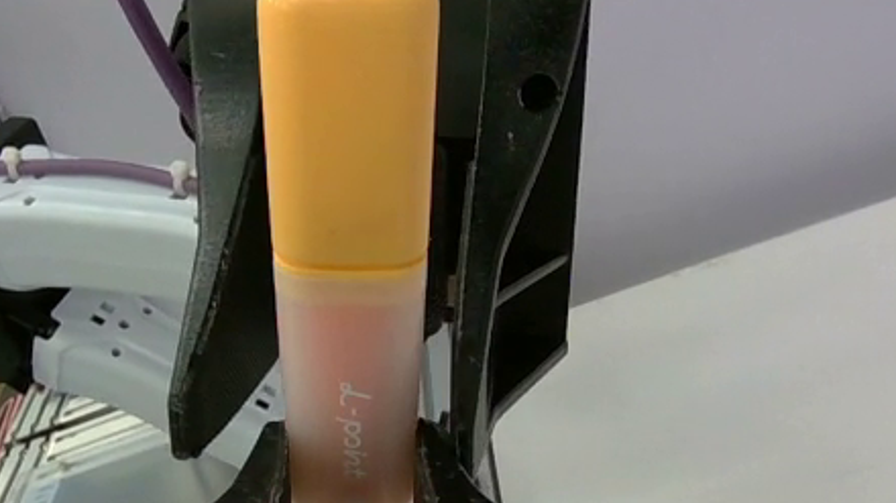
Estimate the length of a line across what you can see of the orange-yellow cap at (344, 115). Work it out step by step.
Physical size ~ 2.2 cm
Opposite edges: (263, 115), (432, 115)
Size in pixels = 432 - 263 = 169 px
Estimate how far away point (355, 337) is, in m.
0.12
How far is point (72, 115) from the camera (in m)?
0.67
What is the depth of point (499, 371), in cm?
17.7
